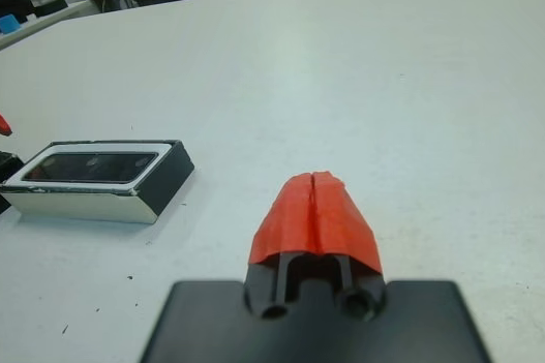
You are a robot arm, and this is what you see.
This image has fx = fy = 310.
Q: If you measured the box at pixel <122, 181> with a tape, what would you get along its longest side?
a: 6.9 in
b: 4.2 in
A: b: 4.2 in
